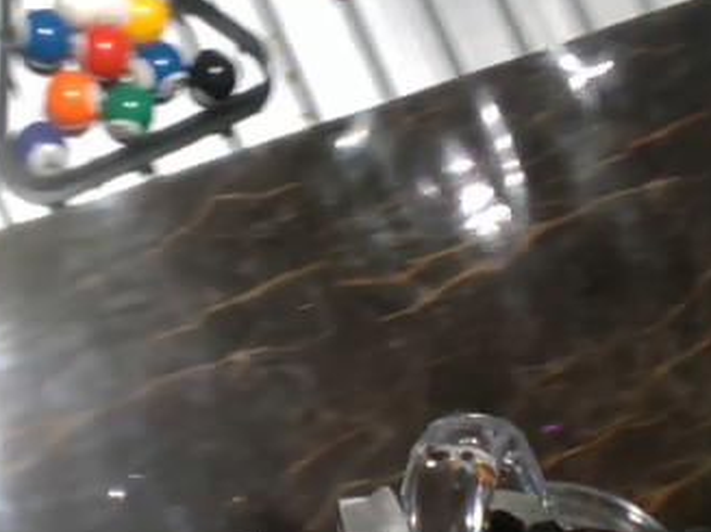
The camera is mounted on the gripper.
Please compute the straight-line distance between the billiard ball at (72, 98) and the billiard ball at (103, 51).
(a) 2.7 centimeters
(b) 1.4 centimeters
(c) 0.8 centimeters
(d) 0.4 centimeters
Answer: a
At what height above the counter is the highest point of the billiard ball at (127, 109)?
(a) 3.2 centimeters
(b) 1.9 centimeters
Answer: b
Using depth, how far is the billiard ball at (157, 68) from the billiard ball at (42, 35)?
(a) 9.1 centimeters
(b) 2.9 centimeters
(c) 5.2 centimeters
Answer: c
